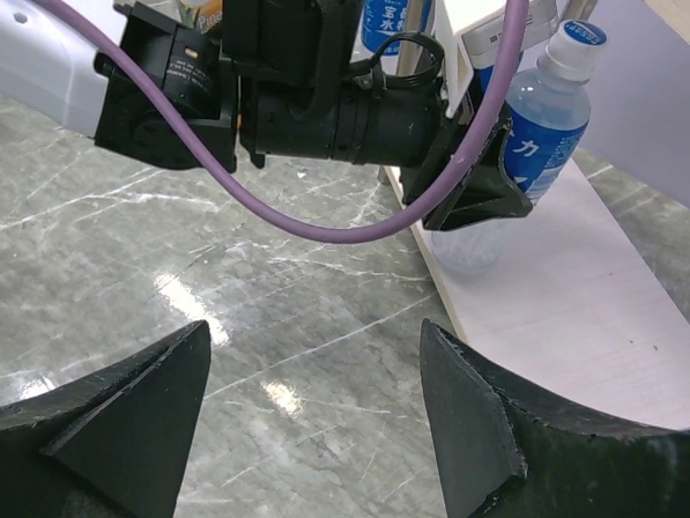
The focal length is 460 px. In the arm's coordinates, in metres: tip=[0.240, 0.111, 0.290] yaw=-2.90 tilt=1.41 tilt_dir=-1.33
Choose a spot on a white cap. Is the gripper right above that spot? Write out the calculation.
White cap: pixel (576, 46)
Where the gripper would land: (319, 463)
Gap right in the image: about 0.138 m
Gap up in the image: about 0.172 m
Image right, in the arm's axes = (cos(yaw), sin(yaw)) = (cos(-2.90), sin(-2.90)) = (-0.971, -0.239)
Image up, in the arm's axes = (-sin(yaw), cos(yaw)) = (0.239, -0.971)
Move = gap right * image right + gap up * image up = 0.138 * (-0.971, -0.239) + 0.172 * (0.239, -0.971) = (-0.093, -0.200) m
Goal = tip + move = (0.240, 0.111) + (-0.093, -0.200) = (0.147, -0.089) m
Length of the move = sqrt((-0.093)^2 + (-0.200)^2) = 0.221 m
Lined up (within 0.02 m)? 0.221 >= 0.02, so no
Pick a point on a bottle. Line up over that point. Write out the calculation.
Bottle: pixel (547, 98)
Where the gripper would land: (319, 463)
Gap right in the image: about 0.132 m
Gap up in the image: about 0.164 m
Image right, in the arm's axes = (cos(yaw), sin(yaw)) = (cos(-2.90), sin(-2.90)) = (-0.971, -0.239)
Image up, in the arm's axes = (-sin(yaw), cos(yaw)) = (0.239, -0.971)
Move = gap right * image right + gap up * image up = 0.132 * (-0.971, -0.239) + 0.164 * (0.239, -0.971) = (-0.089, -0.191) m
Goal = tip + move = (0.240, 0.111) + (-0.089, -0.191) = (0.151, -0.080) m
Length of the move = sqrt((-0.089)^2 + (-0.191)^2) = 0.211 m
Already lined up (within 0.02 m)? 0.211 >= 0.02, so no
